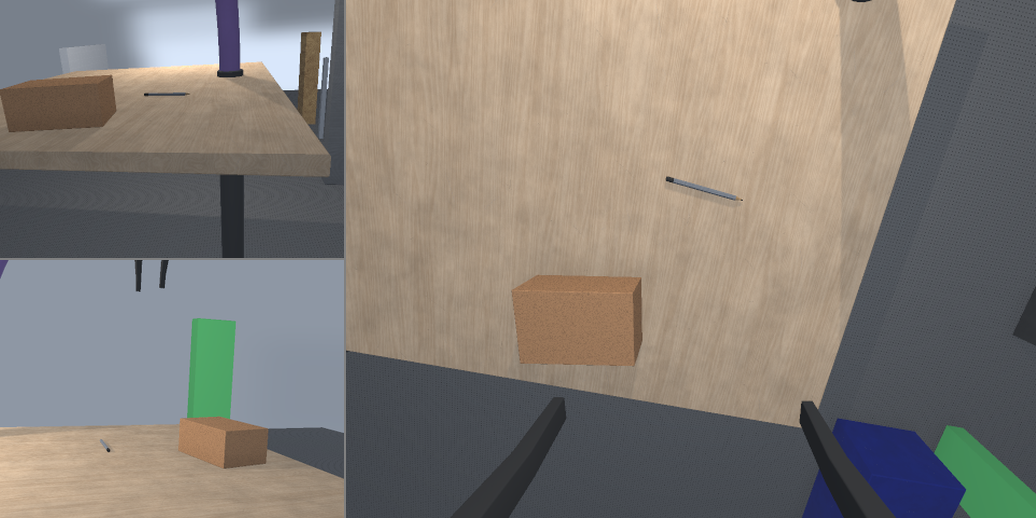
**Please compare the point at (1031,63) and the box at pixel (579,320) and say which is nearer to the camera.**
the box at pixel (579,320)

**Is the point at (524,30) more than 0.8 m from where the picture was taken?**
no

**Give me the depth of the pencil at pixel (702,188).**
around 0.483 m

